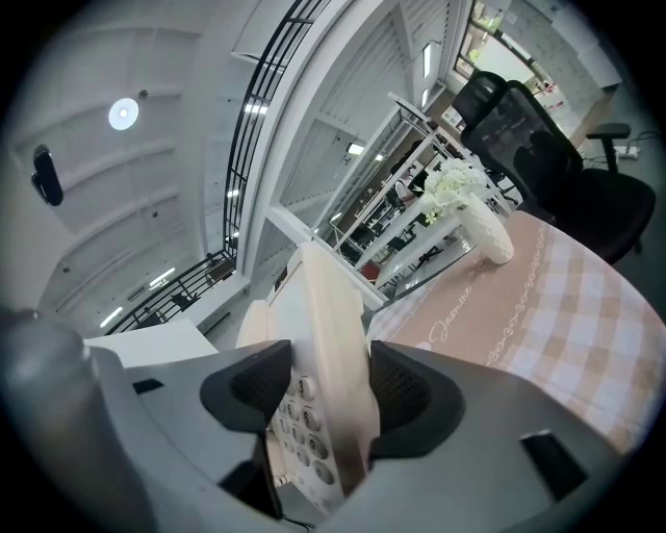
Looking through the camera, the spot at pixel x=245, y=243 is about 2.94 m away.
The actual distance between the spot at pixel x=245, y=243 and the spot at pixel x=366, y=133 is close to 3.60 m.
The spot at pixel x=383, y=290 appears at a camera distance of 2.77 m.
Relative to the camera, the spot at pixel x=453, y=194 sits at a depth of 0.22 m.
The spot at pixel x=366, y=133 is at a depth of 2.91 m.
